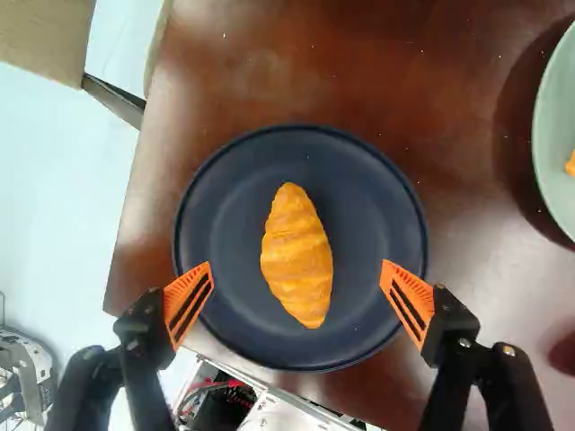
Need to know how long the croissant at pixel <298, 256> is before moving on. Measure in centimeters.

12.8 centimeters

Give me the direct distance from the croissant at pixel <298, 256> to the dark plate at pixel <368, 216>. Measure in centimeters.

8.2 centimeters

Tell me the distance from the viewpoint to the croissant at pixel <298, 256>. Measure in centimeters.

18.2 centimeters

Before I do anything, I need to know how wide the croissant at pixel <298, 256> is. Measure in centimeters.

6.4 centimeters

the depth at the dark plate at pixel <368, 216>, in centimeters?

21.0 centimeters

